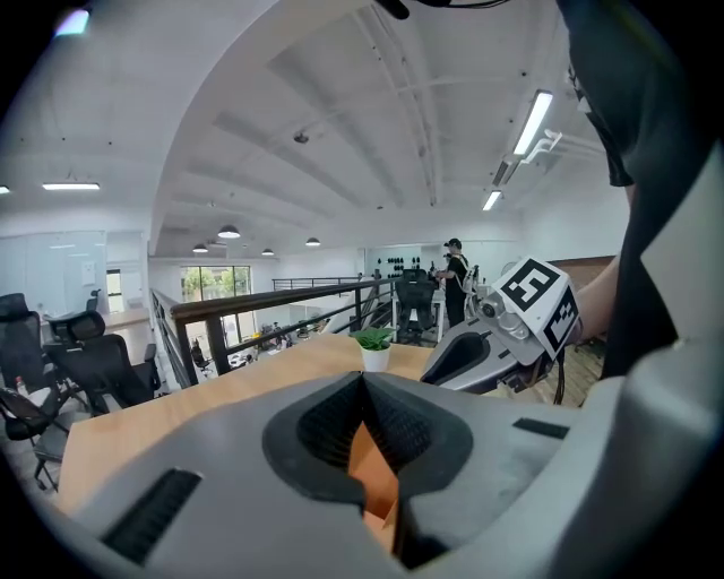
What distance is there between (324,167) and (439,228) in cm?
392.3

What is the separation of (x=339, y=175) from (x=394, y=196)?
5.841 feet

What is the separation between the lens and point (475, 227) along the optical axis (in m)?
4.737

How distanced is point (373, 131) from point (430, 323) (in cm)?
339.0

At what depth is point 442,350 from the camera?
0.661ft

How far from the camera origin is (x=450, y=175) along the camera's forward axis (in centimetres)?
352.9

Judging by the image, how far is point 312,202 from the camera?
5165mm

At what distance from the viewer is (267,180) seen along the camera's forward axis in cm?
358.0

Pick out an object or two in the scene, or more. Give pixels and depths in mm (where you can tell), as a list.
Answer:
- railing (272, 302): 870 mm
- plant (372, 346): 594 mm
- orange box (372, 481)

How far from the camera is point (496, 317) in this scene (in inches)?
6.42

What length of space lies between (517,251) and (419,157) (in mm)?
4311

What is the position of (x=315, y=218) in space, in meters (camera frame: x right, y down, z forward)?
(-1.806, -2.756, 6.237)

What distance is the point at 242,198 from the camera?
4027 mm

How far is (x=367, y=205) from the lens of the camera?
571.1 centimetres

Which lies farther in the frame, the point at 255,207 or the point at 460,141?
the point at 255,207

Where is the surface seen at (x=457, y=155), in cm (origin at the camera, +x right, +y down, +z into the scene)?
(198.4, -278.1, 272.1)

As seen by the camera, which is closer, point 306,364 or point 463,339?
point 463,339

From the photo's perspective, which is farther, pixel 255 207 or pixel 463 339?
pixel 255 207
